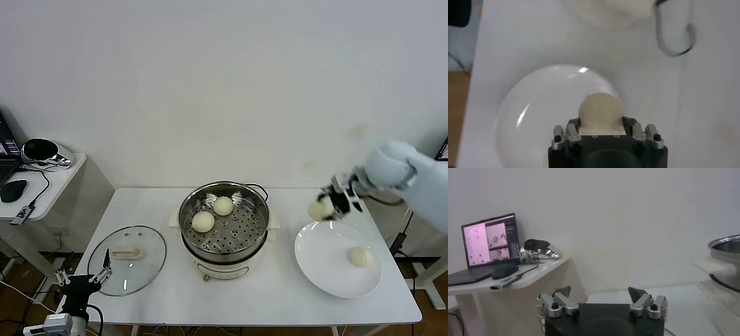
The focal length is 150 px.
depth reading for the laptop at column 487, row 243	30 inches
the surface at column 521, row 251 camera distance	27 inches
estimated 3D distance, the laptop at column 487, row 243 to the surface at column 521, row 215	9 inches
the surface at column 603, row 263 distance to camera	28 inches
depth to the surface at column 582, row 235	28 inches
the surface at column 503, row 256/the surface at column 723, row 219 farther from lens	The surface at column 503, row 256
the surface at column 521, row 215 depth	29 inches
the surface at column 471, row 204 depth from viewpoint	31 inches
